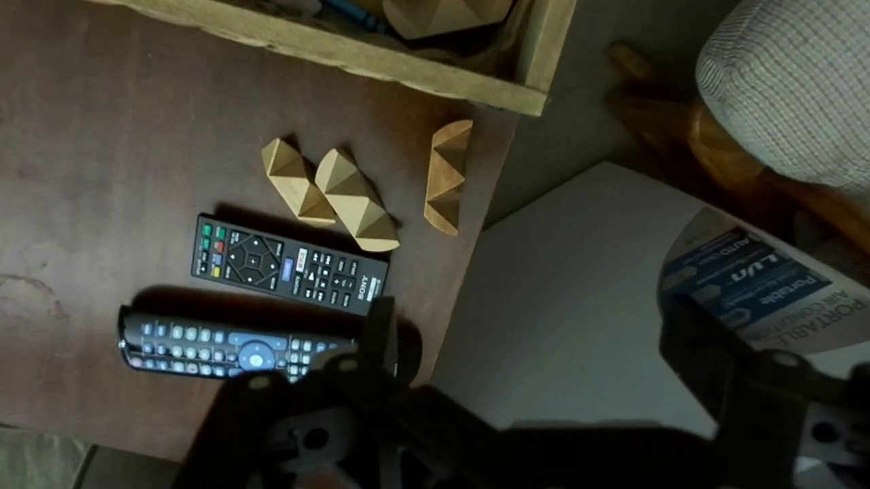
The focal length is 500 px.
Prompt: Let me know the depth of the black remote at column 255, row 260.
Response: 0.338 m.

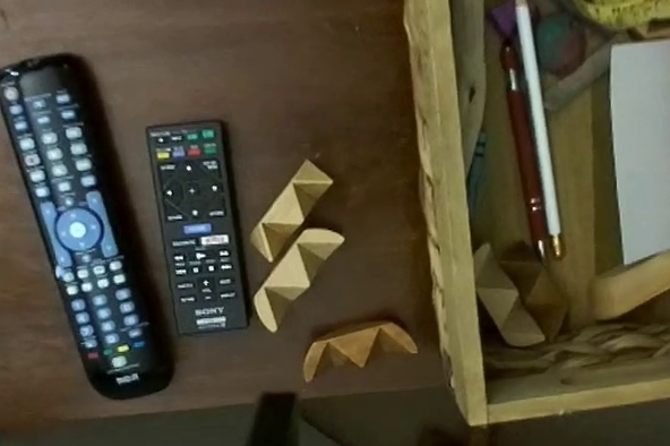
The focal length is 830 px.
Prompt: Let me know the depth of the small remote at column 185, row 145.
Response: 0.499 m.

